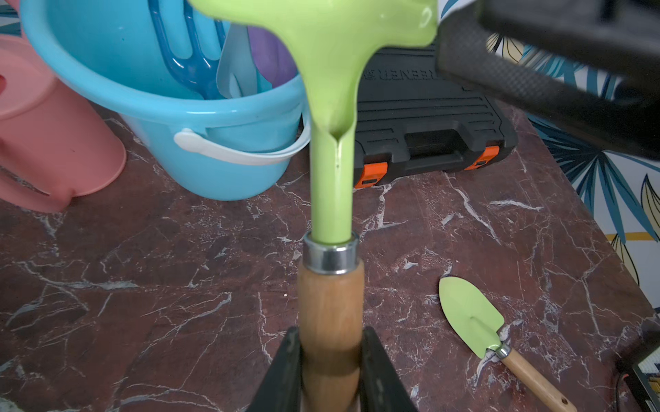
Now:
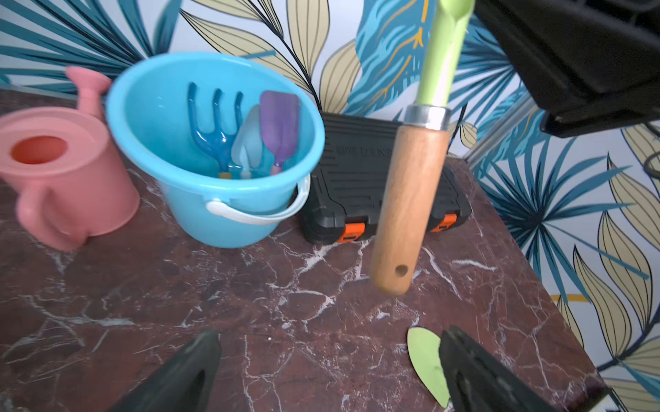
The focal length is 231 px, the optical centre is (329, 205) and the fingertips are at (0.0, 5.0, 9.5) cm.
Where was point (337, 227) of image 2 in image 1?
[354, 168]
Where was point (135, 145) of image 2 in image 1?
[72, 67]
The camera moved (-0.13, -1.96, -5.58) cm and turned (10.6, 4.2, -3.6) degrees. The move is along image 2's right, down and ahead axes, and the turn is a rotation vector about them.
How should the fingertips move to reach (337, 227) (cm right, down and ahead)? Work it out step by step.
Match in image 1: (354, 168)
Lens distortion: small, but non-square pixels can throw off triangulation
Depth by eye: about 36.0 cm
Right of the camera: about 1.3 cm
Down from the camera: about 3.2 cm
Offset = (right, down, depth) - fingertips = (1.3, 3.2, 36.0) - (0.0, 5.0, 9.5) = (1.3, -1.8, 26.5) cm
Between the fingers? no
